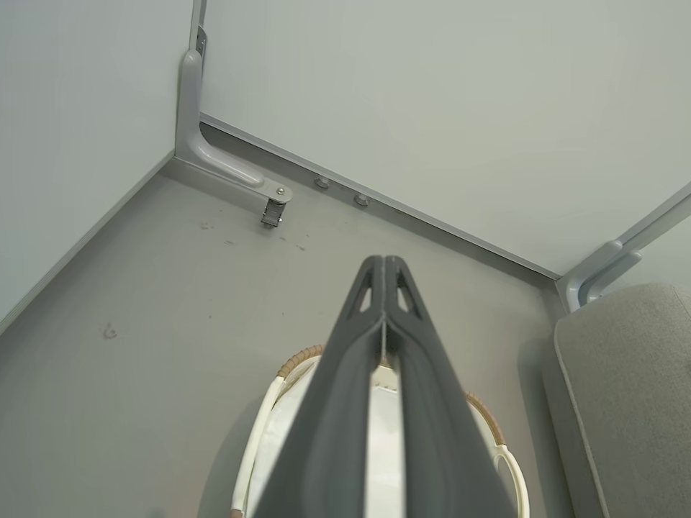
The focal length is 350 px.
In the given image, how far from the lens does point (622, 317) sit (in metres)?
0.538

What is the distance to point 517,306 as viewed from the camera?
0.859 m

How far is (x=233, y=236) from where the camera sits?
0.665 m

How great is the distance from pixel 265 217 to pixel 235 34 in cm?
31.8

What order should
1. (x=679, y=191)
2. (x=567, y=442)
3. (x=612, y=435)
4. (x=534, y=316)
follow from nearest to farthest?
(x=612, y=435)
(x=567, y=442)
(x=679, y=191)
(x=534, y=316)

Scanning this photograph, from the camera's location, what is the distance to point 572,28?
0.500m

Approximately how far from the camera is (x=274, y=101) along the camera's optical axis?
0.669 meters

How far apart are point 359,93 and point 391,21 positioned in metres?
0.129

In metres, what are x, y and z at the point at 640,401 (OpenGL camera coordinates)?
(0.425, -0.207, -0.463)

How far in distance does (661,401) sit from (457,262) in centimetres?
49.5

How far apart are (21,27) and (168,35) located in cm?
22.3

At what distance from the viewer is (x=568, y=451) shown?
0.557 meters

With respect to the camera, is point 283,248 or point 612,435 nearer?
point 612,435

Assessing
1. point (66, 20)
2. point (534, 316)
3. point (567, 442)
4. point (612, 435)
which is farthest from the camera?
point (534, 316)

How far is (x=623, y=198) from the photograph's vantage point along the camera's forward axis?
2.275 ft

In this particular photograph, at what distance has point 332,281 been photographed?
2.260 ft

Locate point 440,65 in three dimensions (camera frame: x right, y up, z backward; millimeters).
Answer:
(164, 334, -574)

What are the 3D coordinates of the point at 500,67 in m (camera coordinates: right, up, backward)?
(0.265, 0.329, -0.559)

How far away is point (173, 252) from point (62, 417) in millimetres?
270

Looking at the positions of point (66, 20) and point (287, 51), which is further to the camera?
point (287, 51)

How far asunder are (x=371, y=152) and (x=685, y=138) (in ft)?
1.991

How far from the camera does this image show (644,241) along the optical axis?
76.0cm

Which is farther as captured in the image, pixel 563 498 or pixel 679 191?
pixel 679 191
